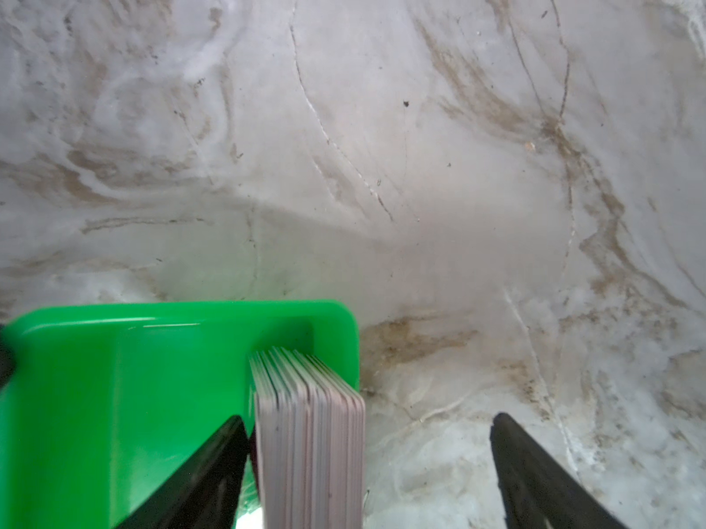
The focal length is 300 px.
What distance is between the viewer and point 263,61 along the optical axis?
14.6 centimetres

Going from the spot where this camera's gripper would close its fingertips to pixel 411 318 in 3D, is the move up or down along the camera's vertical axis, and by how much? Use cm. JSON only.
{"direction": "up", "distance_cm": 2.6}

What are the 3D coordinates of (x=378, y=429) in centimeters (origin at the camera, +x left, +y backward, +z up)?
(-1.2, -13.8, -7.1)

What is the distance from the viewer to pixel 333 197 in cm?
14.3

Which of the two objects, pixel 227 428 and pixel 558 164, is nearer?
pixel 227 428

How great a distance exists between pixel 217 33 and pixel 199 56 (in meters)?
0.013

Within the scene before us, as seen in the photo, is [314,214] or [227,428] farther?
[314,214]

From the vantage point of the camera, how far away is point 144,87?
0.146 m

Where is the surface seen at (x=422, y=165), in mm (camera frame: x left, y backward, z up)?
(-34, -143, 45)

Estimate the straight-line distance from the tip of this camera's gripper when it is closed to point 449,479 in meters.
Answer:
0.072

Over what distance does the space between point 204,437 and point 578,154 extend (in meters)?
0.213

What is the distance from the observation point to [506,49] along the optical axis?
0.144 meters

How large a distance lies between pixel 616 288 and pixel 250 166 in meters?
0.187

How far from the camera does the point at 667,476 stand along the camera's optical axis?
0.135m

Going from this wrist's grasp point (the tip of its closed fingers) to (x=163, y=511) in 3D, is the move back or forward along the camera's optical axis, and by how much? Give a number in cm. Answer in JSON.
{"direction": "back", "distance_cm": 3.2}

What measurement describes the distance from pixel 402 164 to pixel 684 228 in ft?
0.480

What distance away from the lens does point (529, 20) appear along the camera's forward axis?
0.145m

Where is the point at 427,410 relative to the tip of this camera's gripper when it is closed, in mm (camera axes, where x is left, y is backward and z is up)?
(-29, -43, -14)

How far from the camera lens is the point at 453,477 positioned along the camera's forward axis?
137 millimetres

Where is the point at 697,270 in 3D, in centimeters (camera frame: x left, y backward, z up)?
(-17.4, -13.9, -0.3)

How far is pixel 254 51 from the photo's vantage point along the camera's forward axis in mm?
146

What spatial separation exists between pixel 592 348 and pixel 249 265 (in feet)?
0.557

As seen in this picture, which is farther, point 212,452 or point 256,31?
point 256,31

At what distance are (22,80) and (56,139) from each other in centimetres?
3.0

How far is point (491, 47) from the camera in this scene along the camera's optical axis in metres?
0.144
